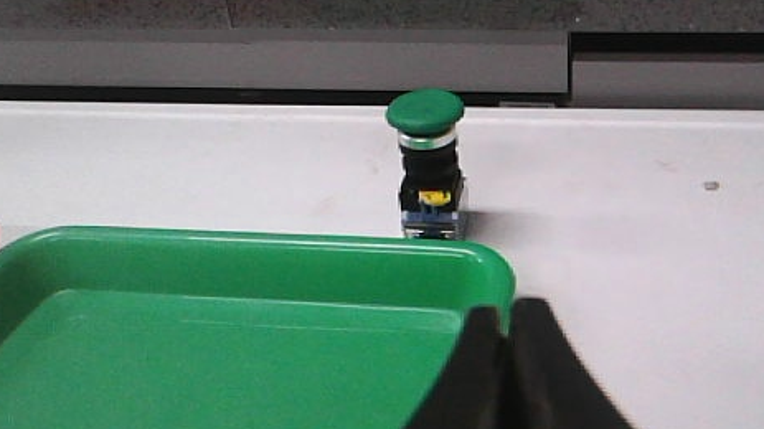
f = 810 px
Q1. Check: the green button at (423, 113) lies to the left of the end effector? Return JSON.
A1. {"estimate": true}

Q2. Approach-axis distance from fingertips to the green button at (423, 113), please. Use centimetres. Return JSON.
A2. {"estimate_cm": 27.3}

